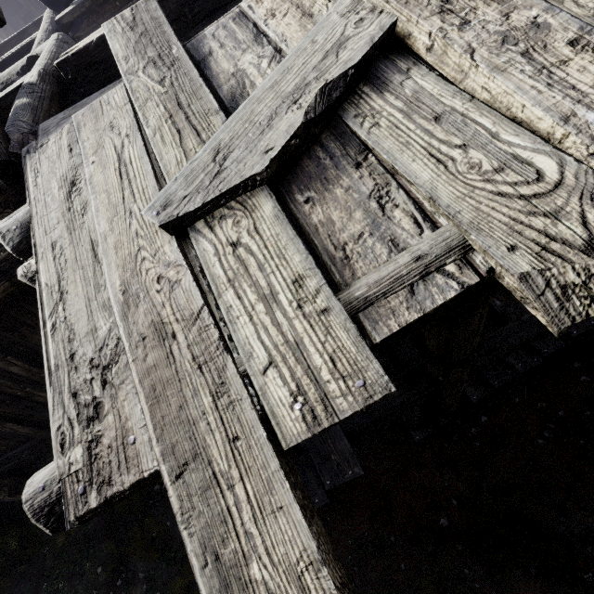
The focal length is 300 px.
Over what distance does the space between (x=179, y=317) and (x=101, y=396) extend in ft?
1.76

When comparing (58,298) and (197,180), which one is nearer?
(197,180)

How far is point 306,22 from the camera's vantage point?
6.24 feet

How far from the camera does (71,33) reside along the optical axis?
246 inches

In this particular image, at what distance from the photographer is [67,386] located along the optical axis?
1492 millimetres

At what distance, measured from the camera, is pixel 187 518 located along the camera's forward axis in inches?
45.2

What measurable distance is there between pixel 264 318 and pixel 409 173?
0.89 m

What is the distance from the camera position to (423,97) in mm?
1406

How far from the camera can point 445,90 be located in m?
1.40

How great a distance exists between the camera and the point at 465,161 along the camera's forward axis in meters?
1.23

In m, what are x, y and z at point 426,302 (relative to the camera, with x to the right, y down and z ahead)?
(0.50, 0.02, 1.16)

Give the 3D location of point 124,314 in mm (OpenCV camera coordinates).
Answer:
(-885, 88, 1526)

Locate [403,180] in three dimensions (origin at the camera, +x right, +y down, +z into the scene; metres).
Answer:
(0.48, -0.53, 1.35)

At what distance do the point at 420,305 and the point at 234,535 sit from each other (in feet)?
3.61

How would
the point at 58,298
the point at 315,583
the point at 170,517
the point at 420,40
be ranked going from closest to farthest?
the point at 315,583 → the point at 420,40 → the point at 58,298 → the point at 170,517

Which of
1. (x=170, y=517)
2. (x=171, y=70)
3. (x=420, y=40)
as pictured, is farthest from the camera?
(x=170, y=517)

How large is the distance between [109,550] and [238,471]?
721 cm

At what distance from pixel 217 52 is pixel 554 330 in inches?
100.0

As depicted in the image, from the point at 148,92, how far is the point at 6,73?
5394mm

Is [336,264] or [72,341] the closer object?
[336,264]

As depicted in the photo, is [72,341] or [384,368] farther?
[384,368]

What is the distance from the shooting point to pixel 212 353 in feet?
4.31

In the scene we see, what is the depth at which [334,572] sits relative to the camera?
100 cm
